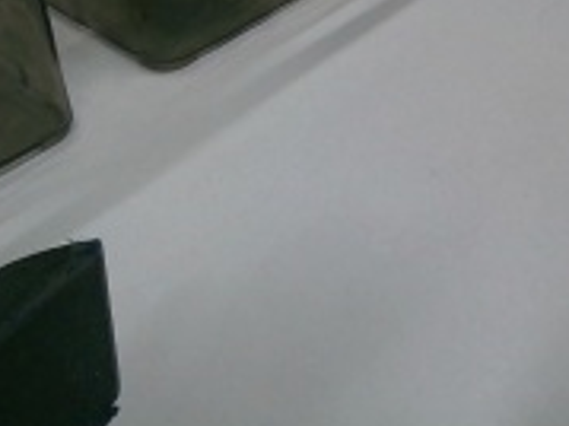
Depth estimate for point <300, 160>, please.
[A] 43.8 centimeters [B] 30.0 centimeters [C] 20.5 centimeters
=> C
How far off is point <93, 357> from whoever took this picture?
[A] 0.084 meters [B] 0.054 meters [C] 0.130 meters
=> A
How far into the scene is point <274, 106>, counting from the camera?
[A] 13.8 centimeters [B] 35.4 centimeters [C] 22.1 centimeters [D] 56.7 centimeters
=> C
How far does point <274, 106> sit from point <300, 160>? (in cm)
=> 2.6 centimeters
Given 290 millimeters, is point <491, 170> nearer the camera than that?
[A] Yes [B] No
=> A
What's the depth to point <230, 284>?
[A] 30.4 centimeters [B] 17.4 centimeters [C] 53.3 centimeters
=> B
